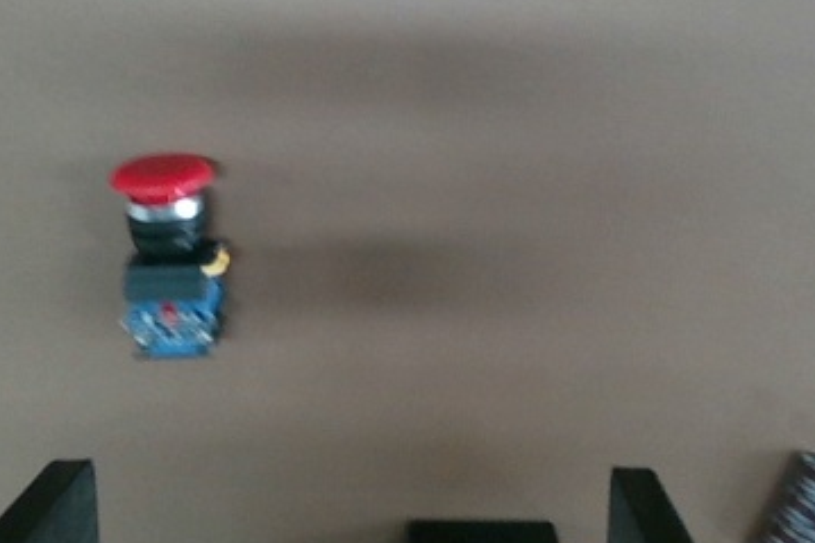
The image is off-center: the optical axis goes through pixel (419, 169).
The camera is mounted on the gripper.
[request] Relative to the point where the closed fingertips meet, find the position of the red mushroom-capped button along the camera axes x right, y down, z forward. Give the answer in centimetres.
[reply] (-8.9, -5.6, 17.3)
